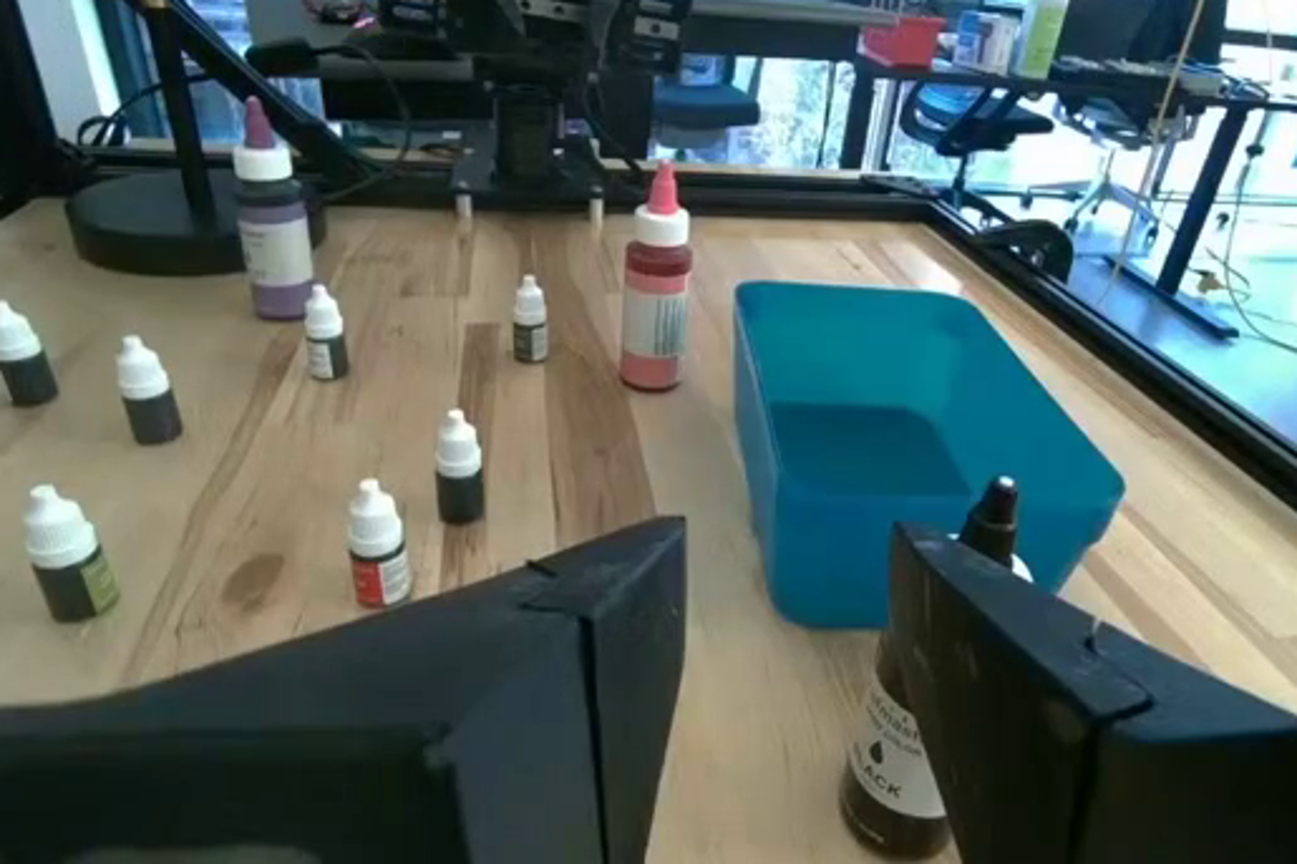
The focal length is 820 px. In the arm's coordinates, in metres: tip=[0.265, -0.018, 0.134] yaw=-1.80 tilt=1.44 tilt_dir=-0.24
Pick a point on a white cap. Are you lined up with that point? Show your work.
White cap: pixel (64, 540)
Spot straight below the gripper: below the image
Gap right in the image ≈ -0.214 m
Gap up in the image ≈ 0.122 m
Image right, in the arm's axes = (cos(yaw), sin(yaw)) = (cos(-1.80), sin(-1.80)) = (-0.227, -0.974)
Image up, in the arm's axes = (-sin(yaw), cos(yaw)) = (0.974, -0.227)
Move = gap right × image right + gap up × image up = -0.214 × (-0.227, -0.974) + 0.122 × (0.974, -0.227) = (0.167, 0.181) m
New position = tip + move = (0.265, -0.018) + (0.167, 0.181) = (0.432, 0.163) m
Distance to move = √(0.167² + 0.181²) = 0.246 m
Lined up (within 0.02 m)? 0.246 ≥ 0.02, so no
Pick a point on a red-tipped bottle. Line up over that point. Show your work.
Red-tipped bottle: pixel (658, 250)
Spot straight below the gripper: below the image
Gap right in the image ≈ -0.038 m
Gap up in the image ≈ 0.309 m
Image right, in the arm's axes = (cos(yaw), sin(yaw)) = (cos(-1.80), sin(-1.80)) = (-0.227, -0.974)
Image up, in the arm's axes = (-sin(yaw), cos(yaw)) = (0.974, -0.227)
Move = gap right × image right + gap up × image up = -0.038 × (-0.227, -0.974) + 0.309 × (0.974, -0.227) = (0.310, -0.033) m
New position = tip + move = (0.265, -0.018) + (0.310, -0.033) = (0.575, -0.051) m
Distance to move = √(0.310² + (-0.033)²) = 0.312 m
Lined up before moving (within 0.02 m)? 0.312 ≥ 0.02, so no
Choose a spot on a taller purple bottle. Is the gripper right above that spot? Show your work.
Taller purple bottle: pixel (270, 205)
Spot straight below the gripper: below the image
Gap right in the image ≈ -0.252 m
Gap up in the image ≈ 0.356 m
Image right, in the arm's axes = (cos(yaw), sin(yaw)) = (cos(-1.80), sin(-1.80)) = (-0.227, -0.974)
Image up, in the arm's axes = (-sin(yaw), cos(yaw)) = (0.974, -0.227)
Move = gap right × image right + gap up × image up = -0.252 × (-0.227, -0.974) + 0.356 × (0.974, -0.227) = (0.404, 0.165) m
New position = tip + move = (0.265, -0.018) + (0.404, 0.165) = (0.669, 0.147) m
Distance to move = √(0.404² + 0.165²) = 0.436 m
Lined up (within 0.02 m)? 0.436 ≥ 0.02, so no
